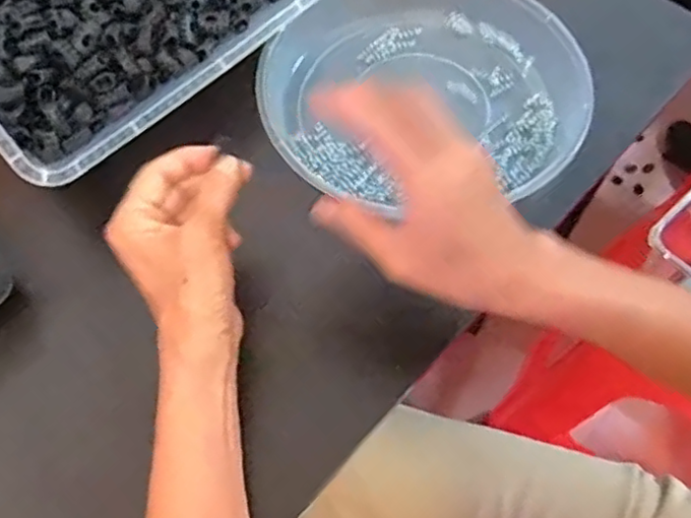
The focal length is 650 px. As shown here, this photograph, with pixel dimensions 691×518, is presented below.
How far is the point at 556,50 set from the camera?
1.647 feet

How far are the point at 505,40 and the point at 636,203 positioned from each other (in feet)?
3.343

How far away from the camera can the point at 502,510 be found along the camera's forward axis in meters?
0.494

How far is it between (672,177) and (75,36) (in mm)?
1351

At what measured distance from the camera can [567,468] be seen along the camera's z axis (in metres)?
0.521

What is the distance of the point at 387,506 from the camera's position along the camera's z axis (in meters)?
0.499

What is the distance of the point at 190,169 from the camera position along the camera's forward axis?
37.5 centimetres

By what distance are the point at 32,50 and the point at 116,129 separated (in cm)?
7.2

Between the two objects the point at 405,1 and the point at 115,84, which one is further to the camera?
the point at 405,1

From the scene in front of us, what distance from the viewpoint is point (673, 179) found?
4.673ft

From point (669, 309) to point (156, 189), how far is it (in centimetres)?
29.0

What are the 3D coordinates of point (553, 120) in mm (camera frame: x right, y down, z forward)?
(156, -105, 488)

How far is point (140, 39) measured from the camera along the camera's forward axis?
1.407 ft

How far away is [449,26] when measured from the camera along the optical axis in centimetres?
53.6

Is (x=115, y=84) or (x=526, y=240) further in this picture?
(x=115, y=84)

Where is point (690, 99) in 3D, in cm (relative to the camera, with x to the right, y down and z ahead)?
(75.3, -35.1, 142.3)

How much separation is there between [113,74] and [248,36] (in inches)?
3.95

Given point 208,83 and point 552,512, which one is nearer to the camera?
point 208,83

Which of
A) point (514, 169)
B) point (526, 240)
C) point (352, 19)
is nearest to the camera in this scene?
point (526, 240)

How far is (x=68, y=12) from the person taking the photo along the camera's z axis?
16.17 inches

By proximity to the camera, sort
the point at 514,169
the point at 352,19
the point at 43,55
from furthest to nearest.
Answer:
the point at 352,19, the point at 514,169, the point at 43,55

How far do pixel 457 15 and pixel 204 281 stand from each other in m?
0.336

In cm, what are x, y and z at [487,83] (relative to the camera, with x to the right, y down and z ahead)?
(11.2, -13.9, 51.0)
